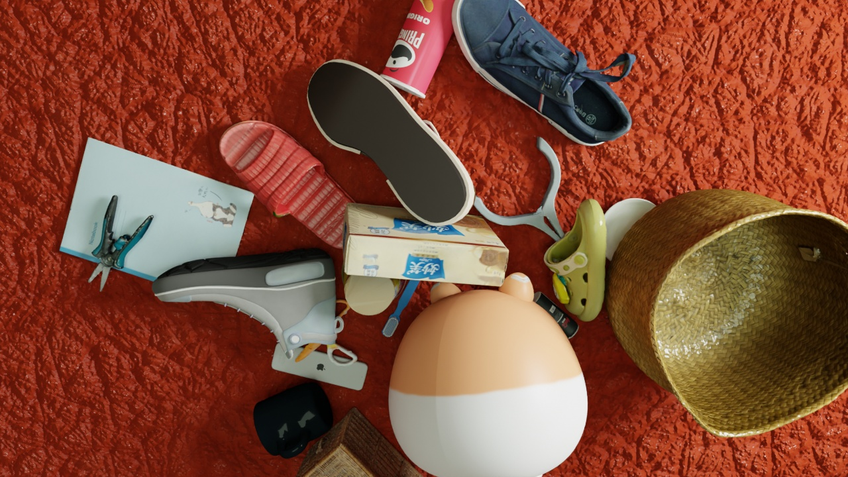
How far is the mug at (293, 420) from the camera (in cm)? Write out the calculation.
Edges: (258, 437), (330, 404)
Physical size parallel to the image plane ≈ 11.8 cm
Apparent size = √((330 - 258)² + (437 - 404)²) = 79 px
Focal length ≈ 610 px
Depth = focal length × physical size / apparent size = 610 × 11.8 / 79 = 91.1 cm
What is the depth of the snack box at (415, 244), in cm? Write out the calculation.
Edges: (343, 238), (508, 253)
Physical size parallel to the image plane ≈ 22.6 cm
Apparent size = √((508 - 343)² + (253 - 238)²) = 166 px
Depth = focal length × physical size / apparent size = 610 × 22.6 / 166 = 83.0 cm
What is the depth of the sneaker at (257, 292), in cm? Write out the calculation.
Edges: (153, 293), (335, 274)
Physical size parallel to the image plane ≈ 26.6 cm
Apparent size = √((335 - 153)² + (293 - 274)²) = 183 px
Depth = focal length × physical size / apparent size = 610 × 26.6 / 183 = 88.7 cm
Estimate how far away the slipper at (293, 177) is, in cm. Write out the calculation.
Edges: (226, 130), (342, 246)
Physical size parallel to the image plane ≈ 23.6 cm
Apparent size = √((342 - 226)² + (246 - 130)²) = 164 px
Depth = focal length × physical size / apparent size = 610 × 23.6 / 164 = 87.8 cm
